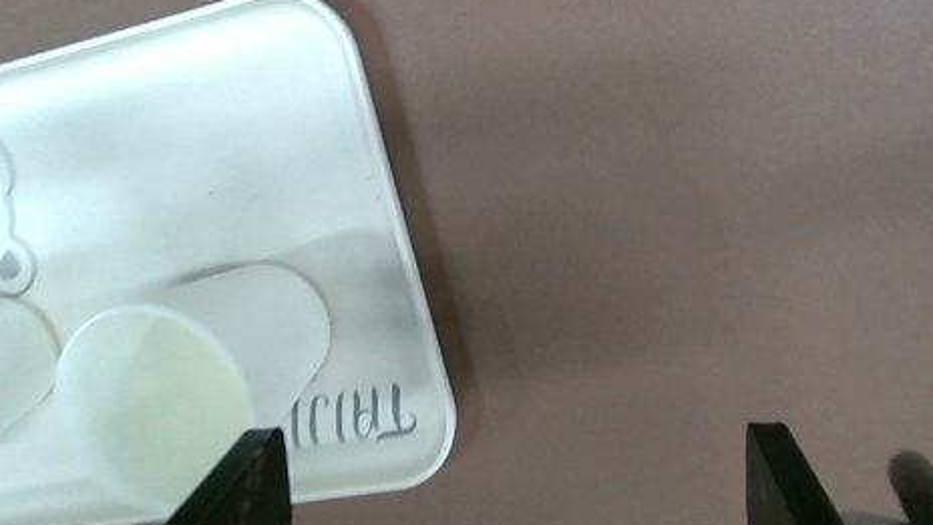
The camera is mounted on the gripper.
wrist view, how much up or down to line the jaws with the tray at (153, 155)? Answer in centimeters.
3.8 cm up.

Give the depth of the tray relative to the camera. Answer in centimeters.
34.1 cm.

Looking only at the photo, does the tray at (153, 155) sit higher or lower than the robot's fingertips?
Higher.

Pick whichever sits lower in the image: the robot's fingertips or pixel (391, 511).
Pixel (391, 511).

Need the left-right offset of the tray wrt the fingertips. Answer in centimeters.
17.0 cm to the left.

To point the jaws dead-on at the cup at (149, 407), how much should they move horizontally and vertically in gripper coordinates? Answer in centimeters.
13.9 cm to the left, 4.5 cm down.

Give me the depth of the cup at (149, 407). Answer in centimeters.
27.8 cm.

